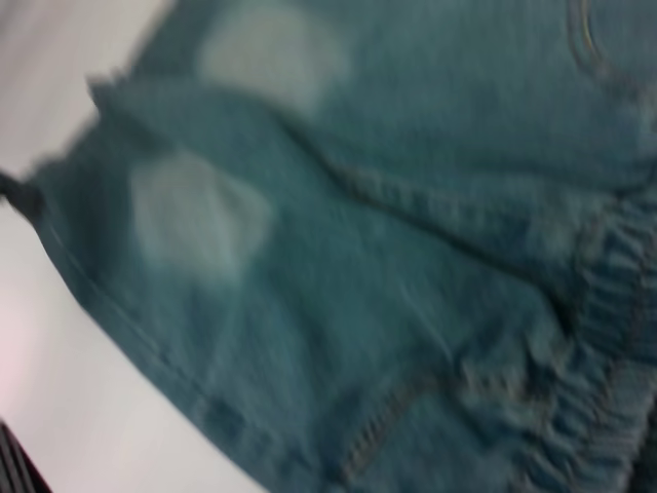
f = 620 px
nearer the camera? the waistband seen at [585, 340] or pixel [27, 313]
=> The waistband seen at [585, 340] is closest.
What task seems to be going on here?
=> A piece of clothing on a pale surface seems to be being handled, perhaps to fold or straighten it.
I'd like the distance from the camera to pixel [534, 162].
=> The depth is 308 mm.
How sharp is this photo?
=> Blurry and out of focus
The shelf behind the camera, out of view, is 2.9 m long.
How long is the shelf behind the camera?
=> The shelf behind the camera is 2.9 m long.
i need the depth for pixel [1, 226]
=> Pixel [1, 226] sits about 608 mm away.
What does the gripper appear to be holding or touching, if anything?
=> Possibly the edge of the denim, but it's unclear
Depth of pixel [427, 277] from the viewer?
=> It's 317 mm away.
